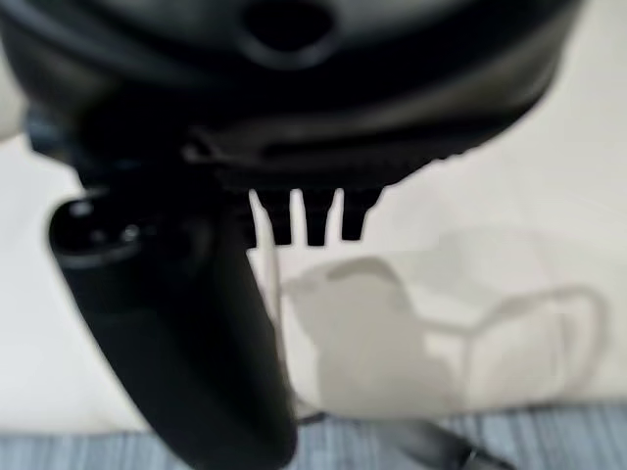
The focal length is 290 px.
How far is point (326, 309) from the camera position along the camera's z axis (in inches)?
8.69

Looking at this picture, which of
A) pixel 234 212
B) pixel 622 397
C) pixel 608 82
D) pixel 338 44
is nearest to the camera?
pixel 338 44

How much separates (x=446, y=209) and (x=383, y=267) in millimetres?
62

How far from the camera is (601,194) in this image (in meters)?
0.18

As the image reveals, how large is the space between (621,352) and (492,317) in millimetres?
62

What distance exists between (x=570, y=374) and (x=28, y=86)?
0.24m

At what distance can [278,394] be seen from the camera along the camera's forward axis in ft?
0.34

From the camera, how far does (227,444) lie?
0.314 feet

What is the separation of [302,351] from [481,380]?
4.53 inches

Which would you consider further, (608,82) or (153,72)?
(608,82)

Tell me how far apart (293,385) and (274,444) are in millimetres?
112

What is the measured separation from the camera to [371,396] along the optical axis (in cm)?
19.2

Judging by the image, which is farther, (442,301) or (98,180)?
(442,301)

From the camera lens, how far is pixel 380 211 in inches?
9.21

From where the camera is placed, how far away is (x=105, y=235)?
0.07 m

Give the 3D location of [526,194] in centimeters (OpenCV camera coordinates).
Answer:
(14.4, -3.4, 19.9)

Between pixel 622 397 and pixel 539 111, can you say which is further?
pixel 539 111

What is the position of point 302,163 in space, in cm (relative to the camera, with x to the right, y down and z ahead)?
(-0.2, -1.9, 6.7)

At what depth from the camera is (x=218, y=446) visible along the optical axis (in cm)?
9.5

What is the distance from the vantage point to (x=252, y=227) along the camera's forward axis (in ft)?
0.36

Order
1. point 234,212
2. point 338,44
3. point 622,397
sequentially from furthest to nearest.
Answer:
point 622,397 > point 234,212 > point 338,44

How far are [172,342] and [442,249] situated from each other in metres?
0.18

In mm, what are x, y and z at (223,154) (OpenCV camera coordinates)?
(-19, -19, 62)
